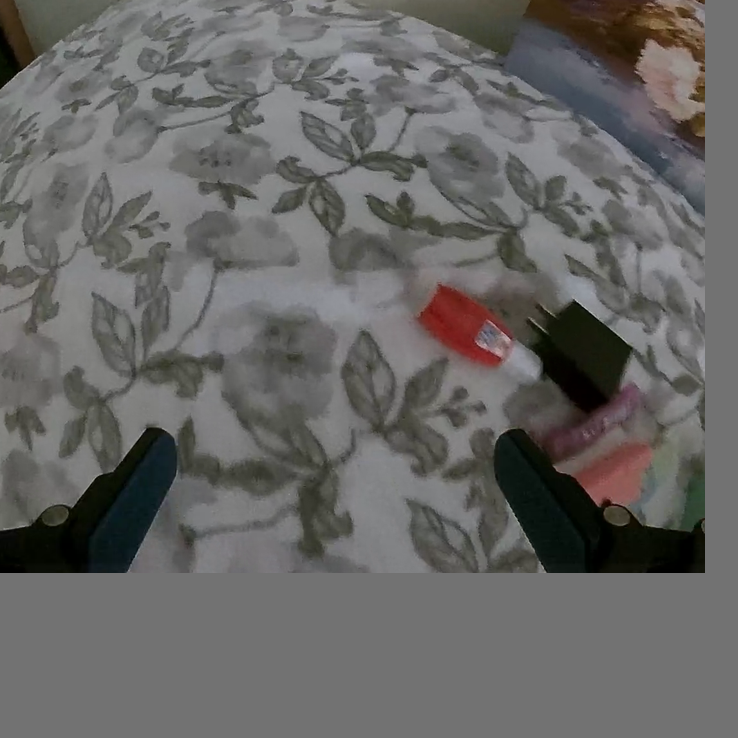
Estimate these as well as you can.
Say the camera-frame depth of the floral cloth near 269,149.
25.5 centimetres

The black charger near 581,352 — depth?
18.7 centimetres

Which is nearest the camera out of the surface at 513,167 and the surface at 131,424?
the surface at 131,424

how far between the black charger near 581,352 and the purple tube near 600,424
4.5 centimetres

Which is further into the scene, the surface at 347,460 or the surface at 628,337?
the surface at 628,337

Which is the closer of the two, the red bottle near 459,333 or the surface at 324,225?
the red bottle near 459,333

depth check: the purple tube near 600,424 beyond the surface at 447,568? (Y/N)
Y

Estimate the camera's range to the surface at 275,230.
22.7 centimetres

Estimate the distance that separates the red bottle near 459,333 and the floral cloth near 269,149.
17.1 centimetres

